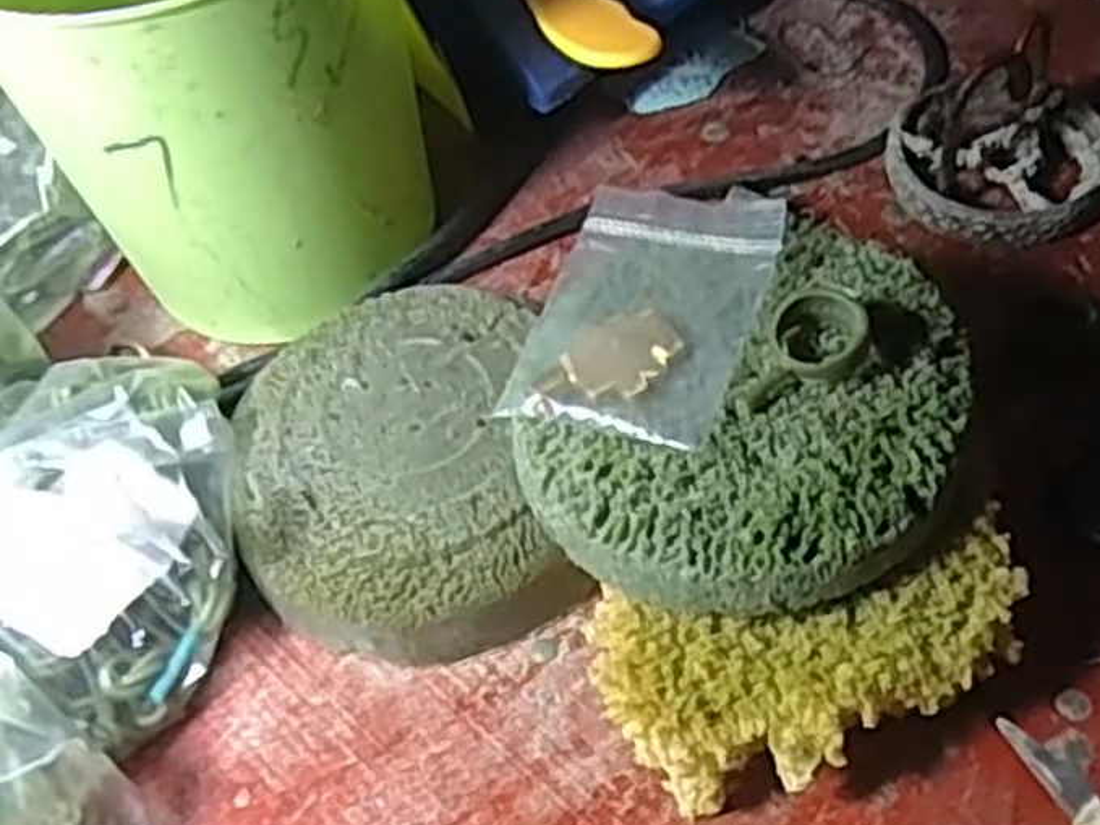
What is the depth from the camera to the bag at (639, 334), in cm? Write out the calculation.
Edges: (735, 189), (638, 440)
Actual size across the line of sight ≈ 6.3 cm
Apparent size = √((735 - 638)² + (440 - 189)²) = 269 px
Focal length ≈ 1180 px
Depth = focal length · actual size / apparent size = 1180 · 6.3 / 269 = 27.6 cm
